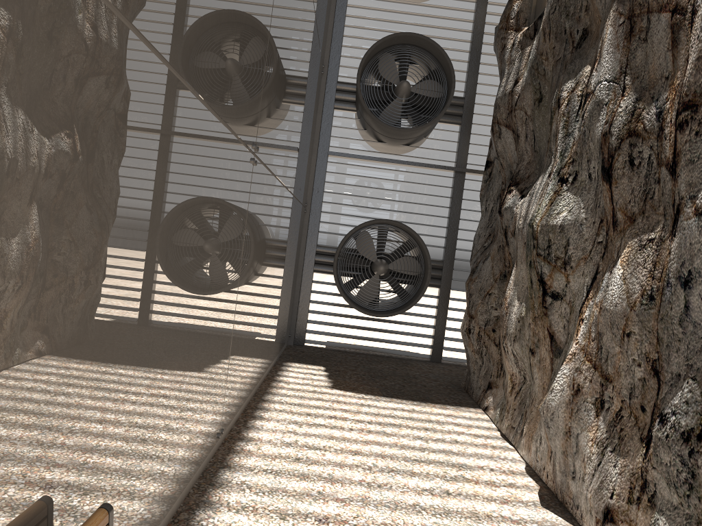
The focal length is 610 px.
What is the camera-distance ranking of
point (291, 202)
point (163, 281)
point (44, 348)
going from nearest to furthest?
point (44, 348)
point (163, 281)
point (291, 202)

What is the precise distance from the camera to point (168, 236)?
9.70 ft

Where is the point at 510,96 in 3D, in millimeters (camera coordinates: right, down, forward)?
(2120, -2220, 8085)

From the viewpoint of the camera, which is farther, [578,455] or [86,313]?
[578,455]

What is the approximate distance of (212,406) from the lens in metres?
4.61

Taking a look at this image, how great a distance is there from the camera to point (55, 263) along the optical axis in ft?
6.05

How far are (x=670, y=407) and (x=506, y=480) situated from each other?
2.10 m

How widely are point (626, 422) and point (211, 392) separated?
2.94m

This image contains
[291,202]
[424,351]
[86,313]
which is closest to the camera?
[86,313]

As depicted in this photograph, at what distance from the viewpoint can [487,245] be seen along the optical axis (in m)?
8.92

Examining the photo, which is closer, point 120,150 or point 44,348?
point 44,348

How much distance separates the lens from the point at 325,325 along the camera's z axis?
11.4 metres

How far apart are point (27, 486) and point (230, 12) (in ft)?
9.21

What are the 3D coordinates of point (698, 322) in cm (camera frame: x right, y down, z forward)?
(199, 34, 348)

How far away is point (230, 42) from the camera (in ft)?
12.2

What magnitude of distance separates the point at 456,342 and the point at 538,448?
19.1 ft

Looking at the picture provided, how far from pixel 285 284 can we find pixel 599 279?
513 centimetres

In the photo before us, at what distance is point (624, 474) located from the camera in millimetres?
3982

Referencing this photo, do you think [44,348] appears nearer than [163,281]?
Yes

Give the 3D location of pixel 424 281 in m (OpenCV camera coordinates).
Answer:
(1.22, 0.31, 10.05)

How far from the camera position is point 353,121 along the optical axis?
11.3 meters

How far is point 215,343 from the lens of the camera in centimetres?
442

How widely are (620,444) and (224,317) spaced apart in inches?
117
